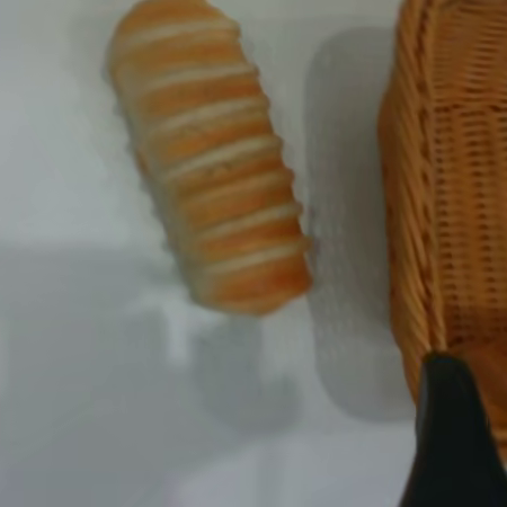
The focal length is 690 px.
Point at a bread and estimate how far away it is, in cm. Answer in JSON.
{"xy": [193, 100], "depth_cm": 23.6}
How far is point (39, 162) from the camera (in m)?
0.27
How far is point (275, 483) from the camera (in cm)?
28.4
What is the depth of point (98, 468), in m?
0.27
